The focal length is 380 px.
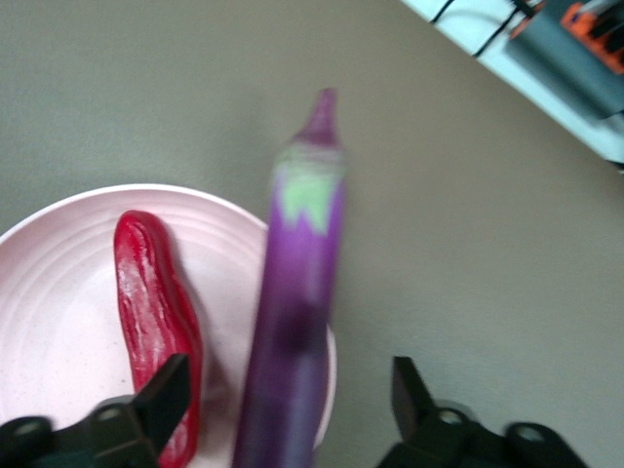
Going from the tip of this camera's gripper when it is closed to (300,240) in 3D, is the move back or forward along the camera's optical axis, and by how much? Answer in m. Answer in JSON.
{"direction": "forward", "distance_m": 0.021}

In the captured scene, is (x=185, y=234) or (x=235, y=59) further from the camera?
(x=235, y=59)

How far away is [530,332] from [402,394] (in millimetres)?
178

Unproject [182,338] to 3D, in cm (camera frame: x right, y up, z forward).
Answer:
(-6.5, -5.0, 18.6)

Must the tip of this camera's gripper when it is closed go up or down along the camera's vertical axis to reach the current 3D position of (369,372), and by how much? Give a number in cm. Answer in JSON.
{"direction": "down", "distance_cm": 2.3}

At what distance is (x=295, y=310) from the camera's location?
0.624 ft

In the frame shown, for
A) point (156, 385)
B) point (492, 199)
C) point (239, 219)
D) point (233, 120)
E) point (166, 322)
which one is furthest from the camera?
point (492, 199)

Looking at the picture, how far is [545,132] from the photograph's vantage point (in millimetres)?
274

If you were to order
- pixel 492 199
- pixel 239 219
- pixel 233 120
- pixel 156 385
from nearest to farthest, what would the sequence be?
pixel 156 385 < pixel 239 219 < pixel 233 120 < pixel 492 199

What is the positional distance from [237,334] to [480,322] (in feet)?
0.527

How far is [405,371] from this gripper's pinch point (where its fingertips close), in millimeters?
53

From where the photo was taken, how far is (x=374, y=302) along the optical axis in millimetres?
241

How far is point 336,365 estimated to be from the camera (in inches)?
9.22

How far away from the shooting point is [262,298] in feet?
0.653

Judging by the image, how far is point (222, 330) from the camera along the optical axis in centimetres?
21.6

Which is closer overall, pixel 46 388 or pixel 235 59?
pixel 46 388

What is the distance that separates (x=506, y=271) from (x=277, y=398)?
176 mm

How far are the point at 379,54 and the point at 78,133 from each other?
195 mm

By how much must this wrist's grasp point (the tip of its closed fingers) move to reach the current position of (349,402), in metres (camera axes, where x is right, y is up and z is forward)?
(0.032, -0.040, 0.070)

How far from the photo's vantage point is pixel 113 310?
209 millimetres

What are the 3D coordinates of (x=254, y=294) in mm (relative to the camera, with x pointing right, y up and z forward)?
(-35, -33, 220)

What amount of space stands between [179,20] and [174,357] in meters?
0.201

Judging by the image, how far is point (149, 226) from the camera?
0.646ft

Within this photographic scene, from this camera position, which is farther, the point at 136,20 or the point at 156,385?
the point at 136,20

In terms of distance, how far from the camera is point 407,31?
258mm

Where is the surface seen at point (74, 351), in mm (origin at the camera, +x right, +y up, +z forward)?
(-131, -62, 204)

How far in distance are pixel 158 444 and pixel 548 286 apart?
0.860ft
